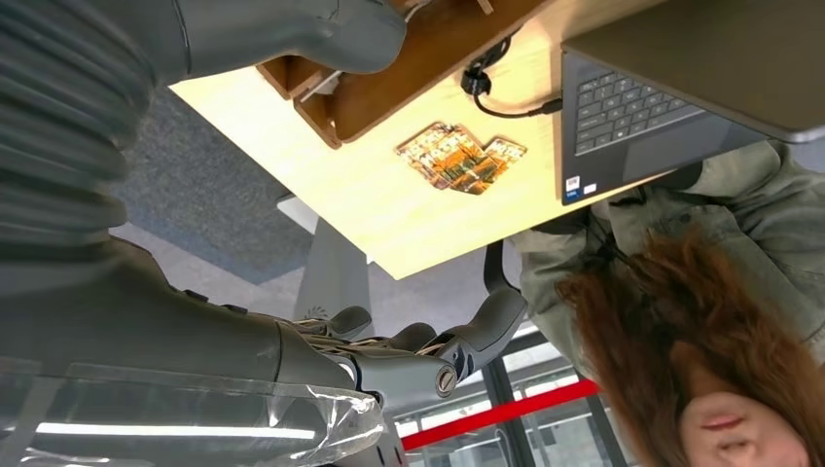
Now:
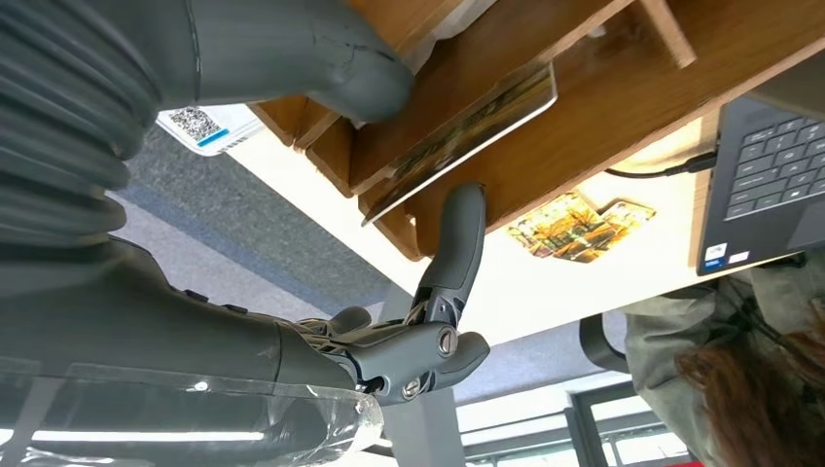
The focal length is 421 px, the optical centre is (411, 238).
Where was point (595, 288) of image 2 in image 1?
[488, 218]
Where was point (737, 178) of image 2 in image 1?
[579, 120]
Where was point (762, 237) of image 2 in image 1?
[603, 171]
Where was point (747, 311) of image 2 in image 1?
[609, 244]
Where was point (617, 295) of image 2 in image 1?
[506, 225]
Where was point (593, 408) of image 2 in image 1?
[505, 359]
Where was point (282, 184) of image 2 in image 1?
[216, 116]
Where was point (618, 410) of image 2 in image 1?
[527, 359]
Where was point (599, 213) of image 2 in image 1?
[483, 149]
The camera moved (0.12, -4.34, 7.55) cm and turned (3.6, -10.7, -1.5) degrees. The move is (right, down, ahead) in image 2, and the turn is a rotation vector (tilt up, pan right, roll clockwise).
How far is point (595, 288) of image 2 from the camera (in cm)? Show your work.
Match in image 1: (488, 218)
Lens distortion: small
Without the rotation = (488, 218) rotated by (-3.6, 10.7, 1.5) degrees = (573, 247)
Disparity in y = 247 - 288 = -41 px
Pixels from centre = 247 - 238 = 9 px
Depth = (focal length × move down - pixels from centre × move ahead) / disparity = (421 × (-4.34) - 9 × 7.55) / (-41) = (-1827.14 - 67.95) / (-41) = -1895.09 / (-41) = 46.2 cm
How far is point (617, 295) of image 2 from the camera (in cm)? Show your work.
Match in image 1: (506, 225)
Lens distortion: small
Without the rotation = (506, 225) rotated by (-3.6, 10.7, 1.5) degrees = (593, 255)
Disparity in y = 255 - 295 = -40 px
Pixels from centre = 255 - 238 = 17 px
Depth = (focal length × move down - pixels from centre × move ahead) / disparity = (421 × (-4.34) - 17 × 7.55) / (-40) = (-1827.14 - 128.35) / (-40) = -1955.49 / (-40) = 48.9 cm
